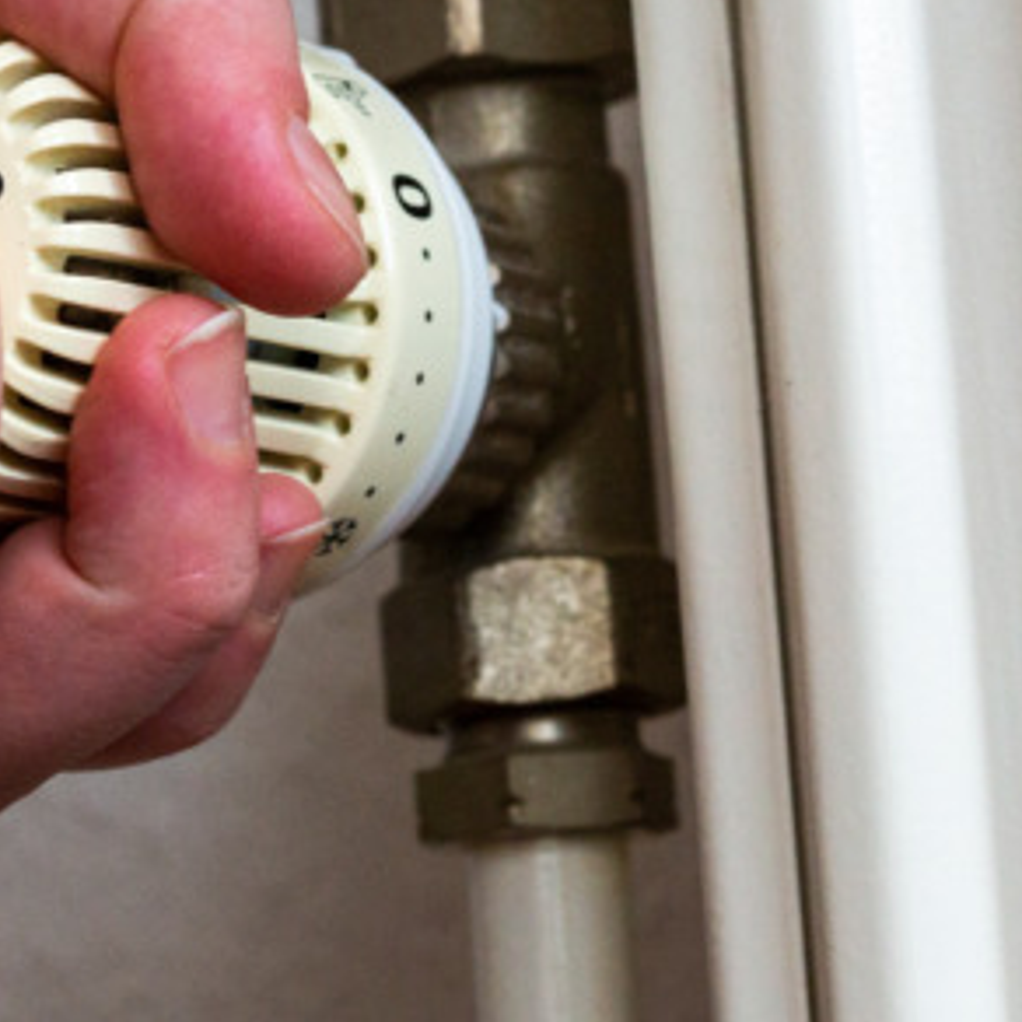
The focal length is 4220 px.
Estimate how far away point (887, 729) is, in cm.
38.4
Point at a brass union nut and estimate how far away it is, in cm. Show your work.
Position in the image: (533, 638)
Edges: (386, 652), (680, 624)
Apparent span = √((680 - 386)² + (652 - 624)²) = 295 px
Real span ≈ 3.0 cm
Distance from the camera = focal length × real span / apparent span = 4220 × 3.0 / 295 = 42.9 cm
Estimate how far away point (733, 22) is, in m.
0.40
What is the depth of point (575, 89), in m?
0.45
